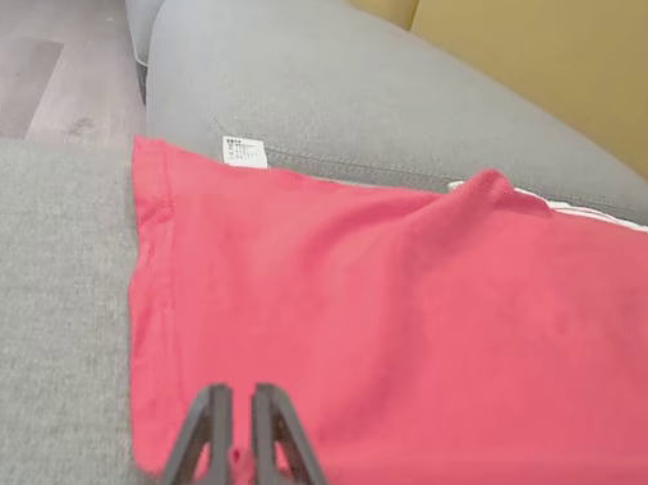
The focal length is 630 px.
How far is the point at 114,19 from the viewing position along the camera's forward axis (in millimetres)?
2704

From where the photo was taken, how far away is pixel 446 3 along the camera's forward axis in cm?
153.4

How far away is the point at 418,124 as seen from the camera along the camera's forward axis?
2.309ft

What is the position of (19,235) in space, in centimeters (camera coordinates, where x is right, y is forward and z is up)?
(-12.5, 25.0, 0.4)

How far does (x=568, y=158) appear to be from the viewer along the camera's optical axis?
75.5cm

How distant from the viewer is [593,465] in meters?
0.18

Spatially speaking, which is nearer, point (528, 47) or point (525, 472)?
point (525, 472)

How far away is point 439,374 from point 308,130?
44.0 cm

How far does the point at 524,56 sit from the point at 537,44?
33 mm

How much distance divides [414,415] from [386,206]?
0.17 meters

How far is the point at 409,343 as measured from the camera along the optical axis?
0.772ft

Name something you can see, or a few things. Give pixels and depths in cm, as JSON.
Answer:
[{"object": "red cloth", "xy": [508, 403], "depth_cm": 22.0}]

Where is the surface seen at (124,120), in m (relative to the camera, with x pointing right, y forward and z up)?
(-0.503, 1.608, 0.307)

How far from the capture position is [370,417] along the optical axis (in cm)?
19.3

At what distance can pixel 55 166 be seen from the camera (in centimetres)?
32.7

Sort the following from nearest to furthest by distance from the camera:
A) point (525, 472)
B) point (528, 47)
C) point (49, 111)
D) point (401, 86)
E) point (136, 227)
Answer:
point (525, 472) → point (136, 227) → point (401, 86) → point (528, 47) → point (49, 111)

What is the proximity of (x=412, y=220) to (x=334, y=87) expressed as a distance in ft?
1.45

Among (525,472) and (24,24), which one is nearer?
(525,472)
